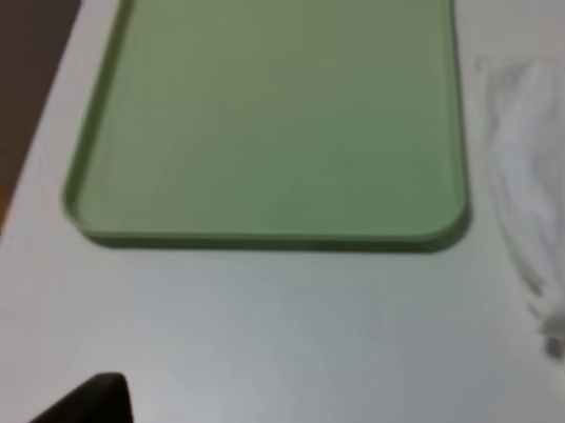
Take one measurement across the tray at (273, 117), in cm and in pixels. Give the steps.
True span: about 25.4 cm
Opposite edges: (83, 125), (462, 125)
Span in pixels = 462 - 83 = 379 px
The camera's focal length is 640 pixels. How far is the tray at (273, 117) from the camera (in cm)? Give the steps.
Distance from the camera = focal length * true span / span in pixels = 640 * 25.4 / 379 = 42.9 cm
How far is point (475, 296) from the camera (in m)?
0.368
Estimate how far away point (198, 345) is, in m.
0.358
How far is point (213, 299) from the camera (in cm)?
37.2
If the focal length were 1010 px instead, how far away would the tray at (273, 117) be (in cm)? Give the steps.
Distance from the camera = focal length * true span / span in pixels = 1010 * 25.4 / 379 = 67.7 cm
